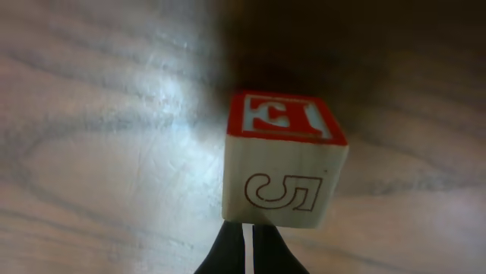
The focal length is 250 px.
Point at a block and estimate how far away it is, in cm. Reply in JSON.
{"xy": [285, 148], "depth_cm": 6.1}
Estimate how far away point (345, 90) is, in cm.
8.2
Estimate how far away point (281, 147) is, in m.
0.06
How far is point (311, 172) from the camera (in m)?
0.06
